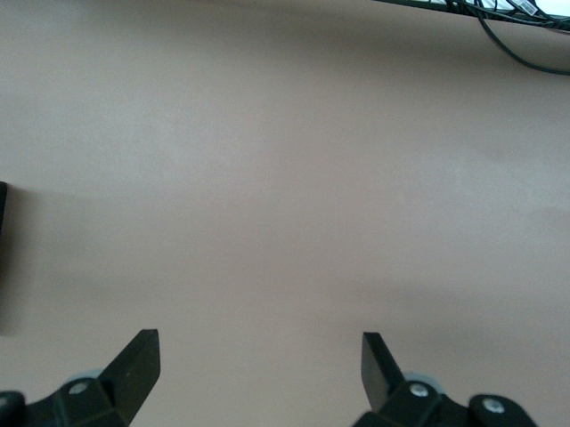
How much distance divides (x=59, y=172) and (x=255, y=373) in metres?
0.472

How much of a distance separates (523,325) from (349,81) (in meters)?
0.501

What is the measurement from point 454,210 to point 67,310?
673 mm

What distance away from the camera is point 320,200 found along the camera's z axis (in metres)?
0.570

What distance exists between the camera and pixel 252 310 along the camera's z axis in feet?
1.894

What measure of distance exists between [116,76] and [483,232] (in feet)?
2.168

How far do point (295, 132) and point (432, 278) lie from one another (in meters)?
0.334

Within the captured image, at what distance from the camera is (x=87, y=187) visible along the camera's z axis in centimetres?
57.2

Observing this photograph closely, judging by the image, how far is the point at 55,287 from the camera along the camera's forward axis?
0.579 meters

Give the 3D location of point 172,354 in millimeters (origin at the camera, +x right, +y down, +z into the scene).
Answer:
(-195, 237, 581)

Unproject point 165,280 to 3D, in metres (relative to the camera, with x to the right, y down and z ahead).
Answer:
(-0.205, 0.111, 0.577)

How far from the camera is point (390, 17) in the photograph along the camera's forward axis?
1.828ft

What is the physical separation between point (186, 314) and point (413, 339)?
15.12 inches

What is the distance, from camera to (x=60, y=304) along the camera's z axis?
0.580 m

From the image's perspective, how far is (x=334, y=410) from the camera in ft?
1.910

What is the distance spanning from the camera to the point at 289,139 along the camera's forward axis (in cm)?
56.6

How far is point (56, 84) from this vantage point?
567mm

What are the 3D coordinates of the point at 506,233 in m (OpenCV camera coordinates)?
(0.364, 0.031, 0.568)
